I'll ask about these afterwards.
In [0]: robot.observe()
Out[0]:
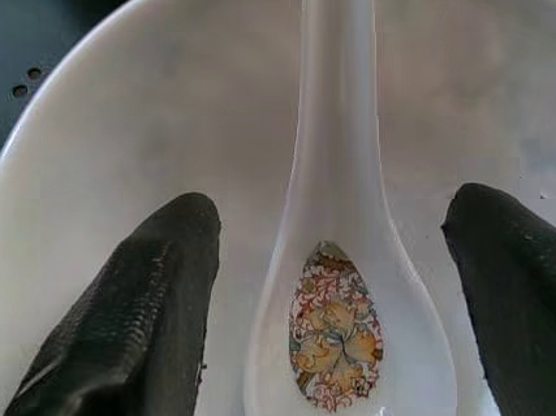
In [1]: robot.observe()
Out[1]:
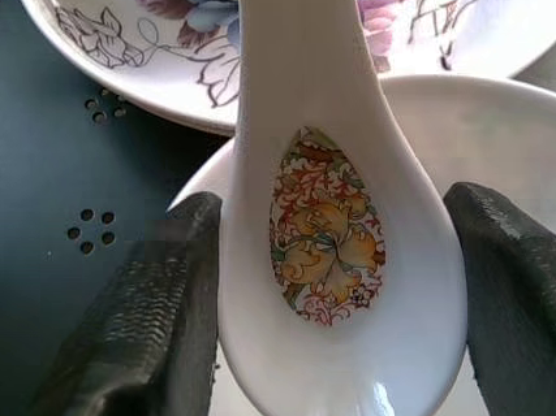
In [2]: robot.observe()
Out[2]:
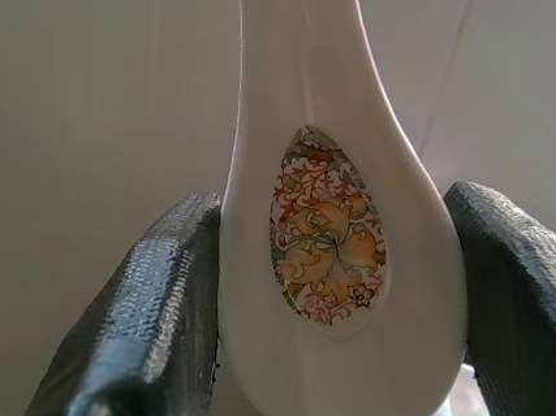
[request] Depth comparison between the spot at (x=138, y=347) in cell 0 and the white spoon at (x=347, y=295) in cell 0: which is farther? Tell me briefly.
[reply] Farther: the white spoon at (x=347, y=295) in cell 0
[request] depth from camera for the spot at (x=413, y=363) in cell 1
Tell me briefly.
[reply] Roughly 0.100 m.
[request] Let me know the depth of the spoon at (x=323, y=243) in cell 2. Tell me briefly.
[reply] That's 0.092 m.
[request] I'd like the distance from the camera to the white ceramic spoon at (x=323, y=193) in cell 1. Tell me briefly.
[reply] The depth is 0.102 m.
